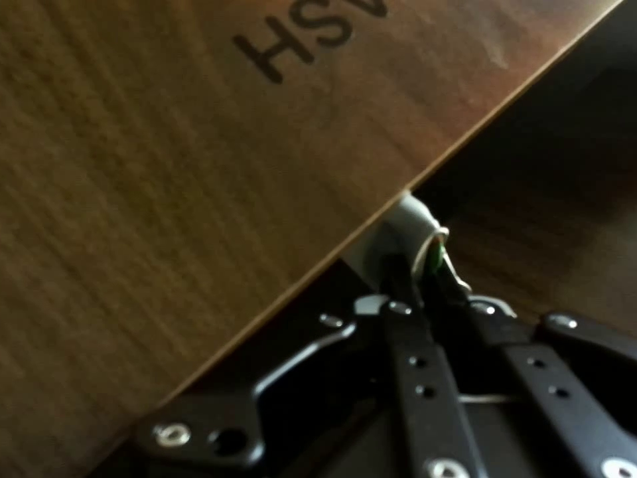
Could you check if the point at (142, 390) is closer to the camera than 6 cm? No.
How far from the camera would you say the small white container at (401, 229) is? 15.0 cm.
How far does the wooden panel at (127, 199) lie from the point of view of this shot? 10.3 cm.
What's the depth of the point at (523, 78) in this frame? 14.3 cm.
